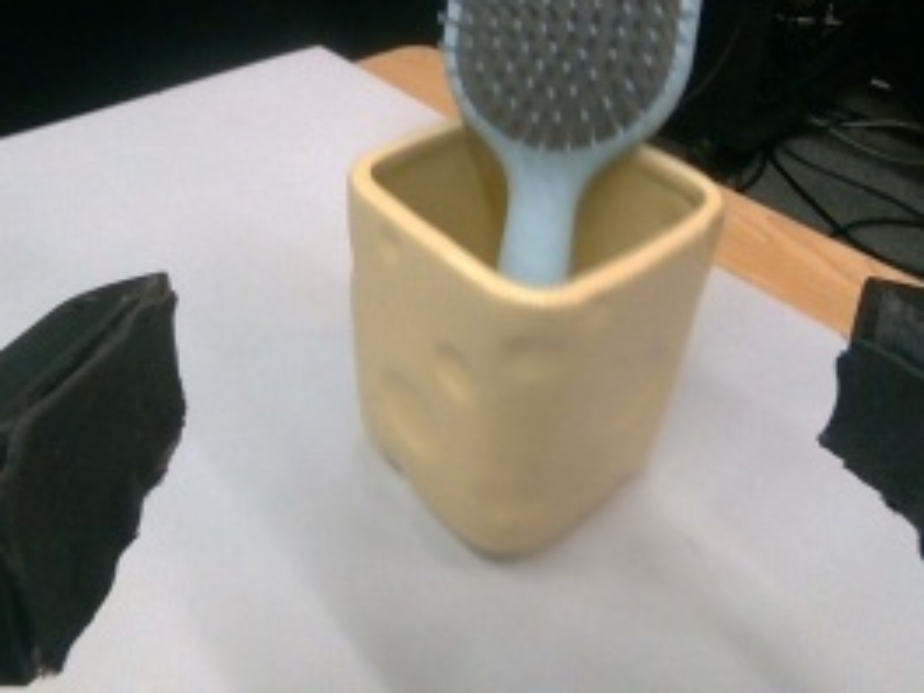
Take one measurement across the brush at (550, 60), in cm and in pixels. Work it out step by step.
Actual span ≈ 6.6 cm
Opposite edges: (442, 47), (689, 77)
Span in pixels = √((689 − 442)² + (77 − 47)²) = 249 px
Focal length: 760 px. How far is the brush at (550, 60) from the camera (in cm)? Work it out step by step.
Depth = focal length × actual span ÷ span in pixels = 760 × 6.6 ÷ 249 = 20.1 cm
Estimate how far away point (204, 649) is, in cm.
21.5
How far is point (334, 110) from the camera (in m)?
0.47
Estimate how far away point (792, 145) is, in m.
1.74
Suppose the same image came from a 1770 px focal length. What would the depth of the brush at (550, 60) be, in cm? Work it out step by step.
Depth = focal length × actual span ÷ span in pixels = 1770 × 6.6 ÷ 249 = 46.9 cm
